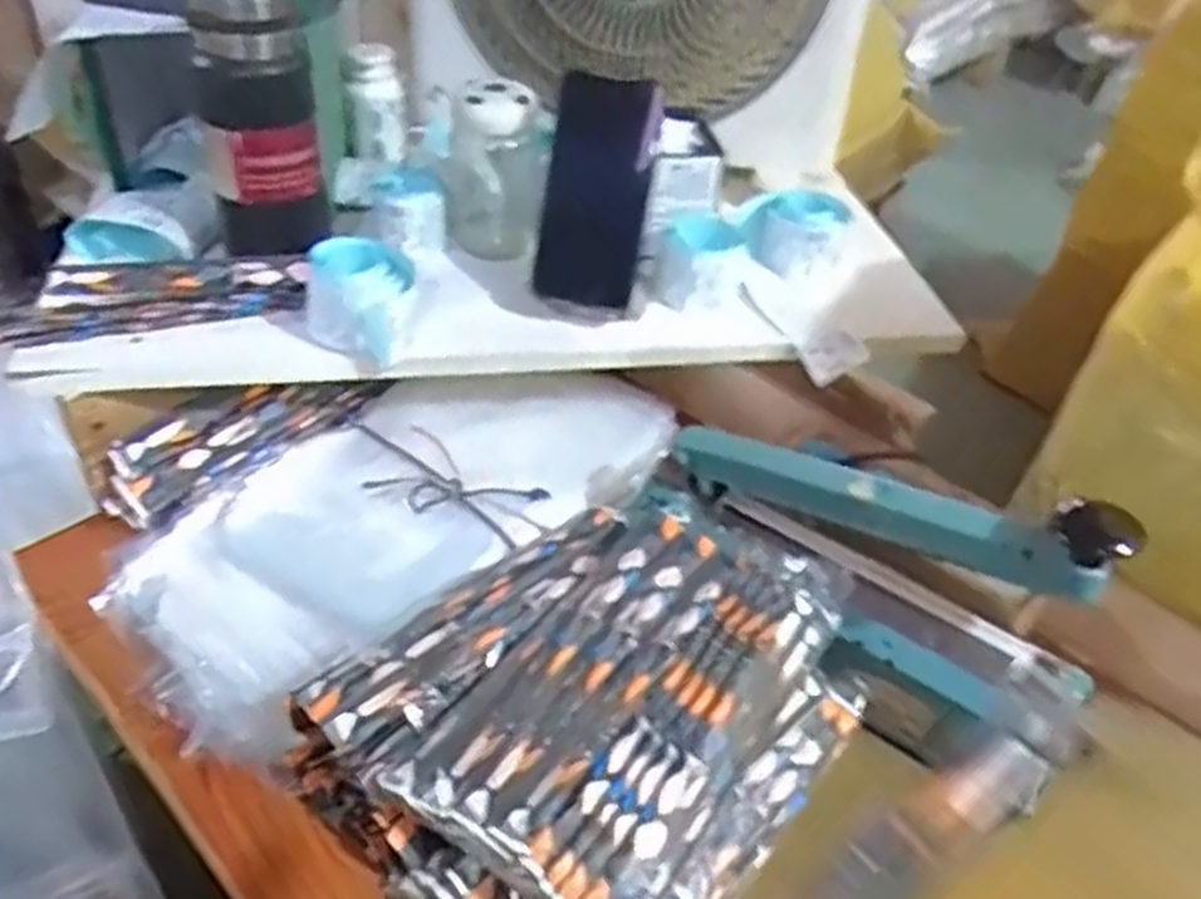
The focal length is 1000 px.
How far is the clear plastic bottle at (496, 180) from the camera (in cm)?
81.7
